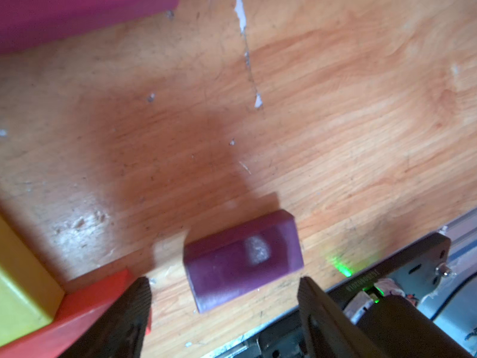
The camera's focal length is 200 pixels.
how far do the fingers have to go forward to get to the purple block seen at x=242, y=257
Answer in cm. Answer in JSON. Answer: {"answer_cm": 1.0}
